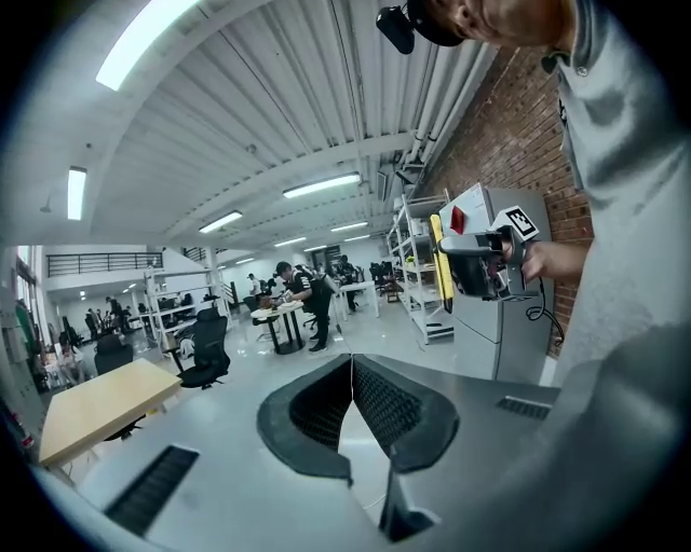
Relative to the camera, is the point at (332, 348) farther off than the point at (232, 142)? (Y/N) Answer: Y
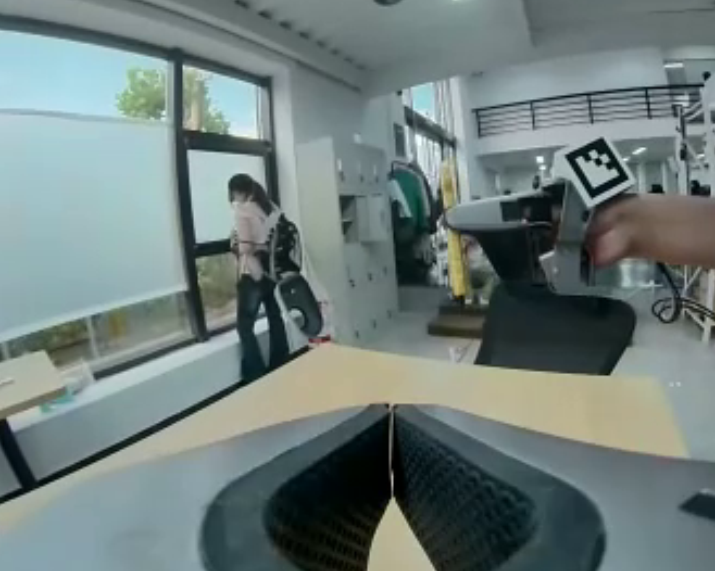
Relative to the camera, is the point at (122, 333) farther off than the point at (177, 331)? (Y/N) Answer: N
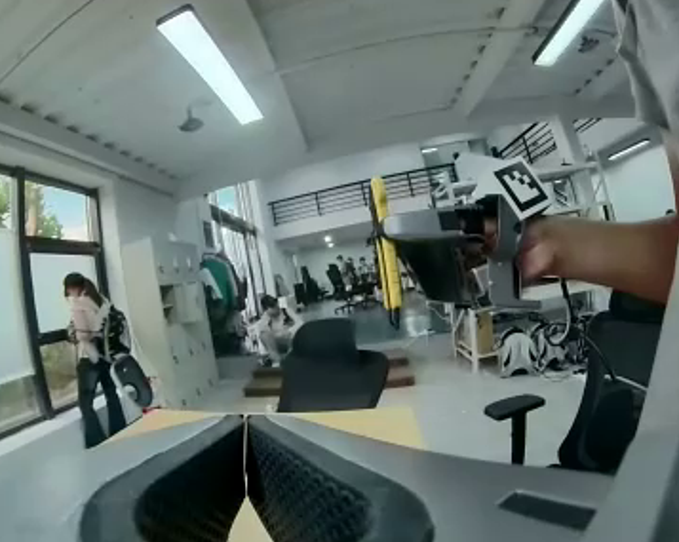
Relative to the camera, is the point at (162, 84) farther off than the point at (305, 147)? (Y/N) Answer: N
